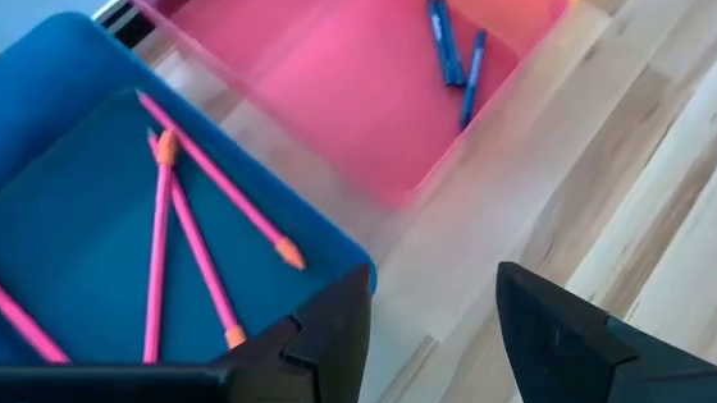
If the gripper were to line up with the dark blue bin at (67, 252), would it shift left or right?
Left.
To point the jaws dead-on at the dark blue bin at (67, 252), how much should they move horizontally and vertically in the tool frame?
Left by 23.6 cm / down by 6.4 cm.
